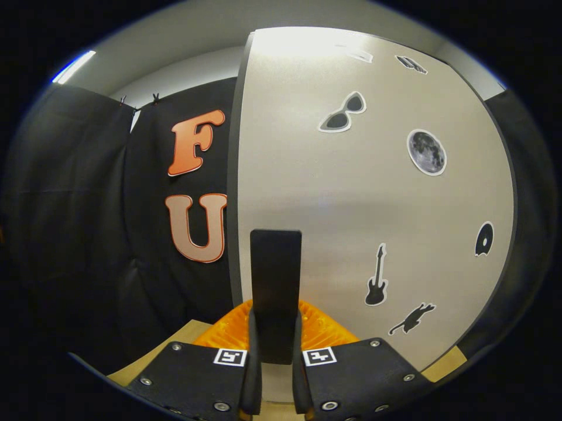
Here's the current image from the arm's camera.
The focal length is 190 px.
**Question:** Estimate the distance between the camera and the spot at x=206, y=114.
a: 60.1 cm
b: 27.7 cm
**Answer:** a

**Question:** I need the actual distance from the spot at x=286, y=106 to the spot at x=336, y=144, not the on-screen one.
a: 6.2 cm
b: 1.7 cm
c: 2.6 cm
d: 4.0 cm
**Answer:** a

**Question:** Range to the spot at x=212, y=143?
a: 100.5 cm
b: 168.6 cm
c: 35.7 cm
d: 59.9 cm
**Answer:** d

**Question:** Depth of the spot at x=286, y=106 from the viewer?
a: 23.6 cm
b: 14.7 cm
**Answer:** b

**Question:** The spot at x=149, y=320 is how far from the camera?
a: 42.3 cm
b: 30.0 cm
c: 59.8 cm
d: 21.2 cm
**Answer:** c

